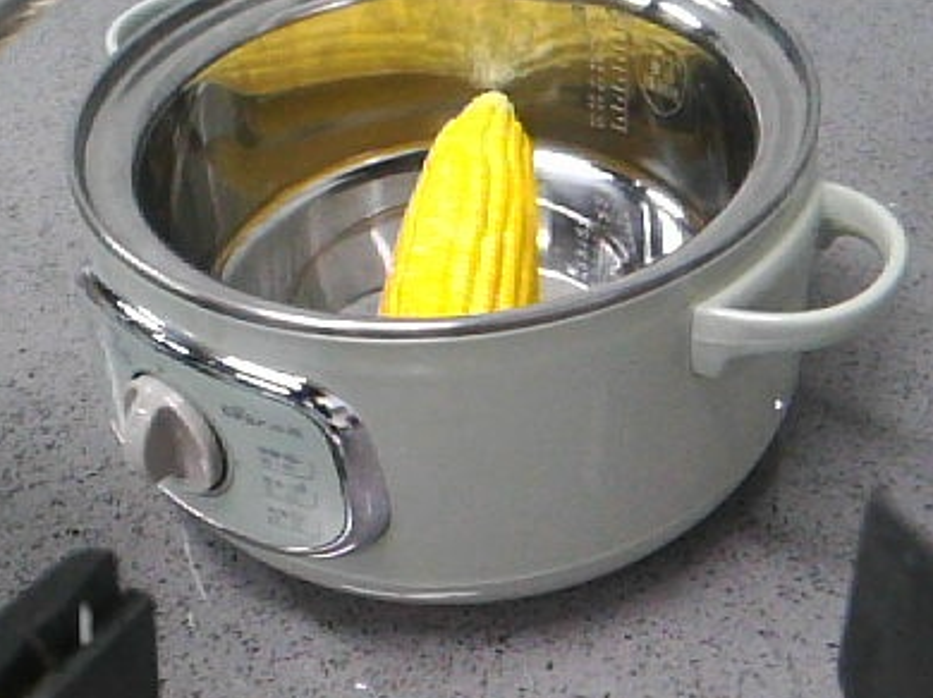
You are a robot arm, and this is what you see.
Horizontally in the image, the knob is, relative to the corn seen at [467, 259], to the left.
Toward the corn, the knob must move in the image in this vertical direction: up.
